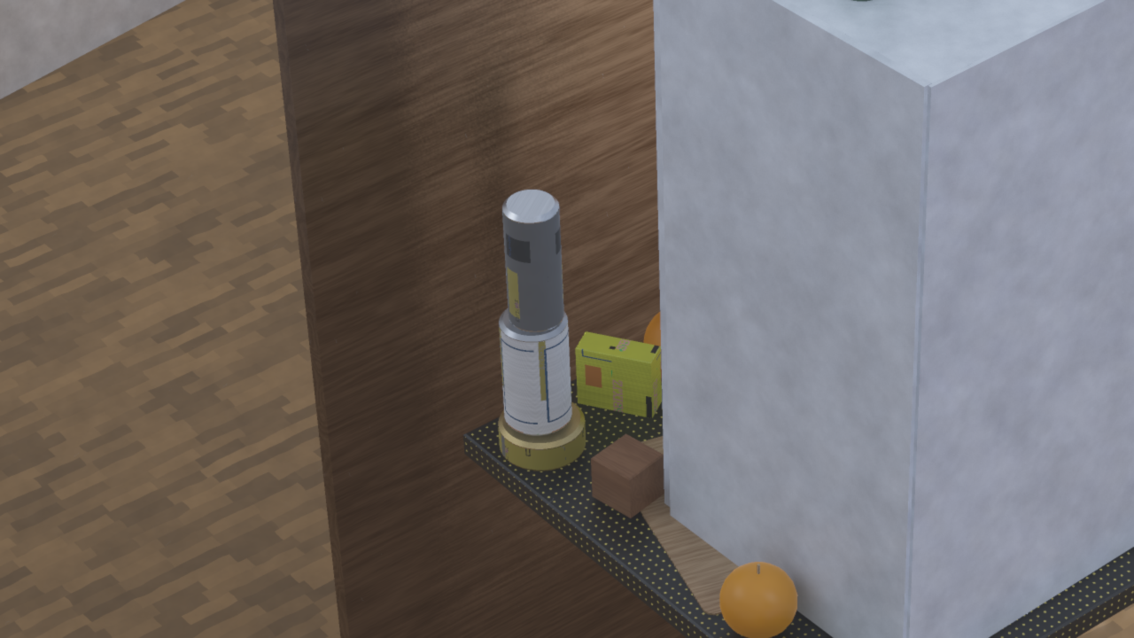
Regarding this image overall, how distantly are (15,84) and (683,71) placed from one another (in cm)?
286.0

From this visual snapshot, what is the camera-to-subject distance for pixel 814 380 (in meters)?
2.69

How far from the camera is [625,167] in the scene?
11.259 ft

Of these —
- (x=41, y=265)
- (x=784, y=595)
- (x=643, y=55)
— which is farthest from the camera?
(x=41, y=265)

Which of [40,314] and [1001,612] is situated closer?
[1001,612]

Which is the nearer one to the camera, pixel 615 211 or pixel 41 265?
pixel 615 211

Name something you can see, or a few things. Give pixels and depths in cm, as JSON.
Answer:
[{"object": "can", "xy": [533, 260], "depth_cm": 290.6}]

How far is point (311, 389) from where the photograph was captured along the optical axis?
4621 millimetres

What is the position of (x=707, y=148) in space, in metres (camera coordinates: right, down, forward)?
(0.120, -0.146, 2.672)

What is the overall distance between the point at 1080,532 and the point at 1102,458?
0.08 m

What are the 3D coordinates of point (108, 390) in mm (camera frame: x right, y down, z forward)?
(-682, 106, 4637)

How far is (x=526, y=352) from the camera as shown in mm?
2964

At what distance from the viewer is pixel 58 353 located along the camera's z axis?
4.71m

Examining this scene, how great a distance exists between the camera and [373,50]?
3120 millimetres

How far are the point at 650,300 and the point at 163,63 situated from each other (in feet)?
6.62

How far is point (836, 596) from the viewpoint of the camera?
2.80 meters

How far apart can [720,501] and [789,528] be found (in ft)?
0.33

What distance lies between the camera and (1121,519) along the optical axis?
2.88 metres
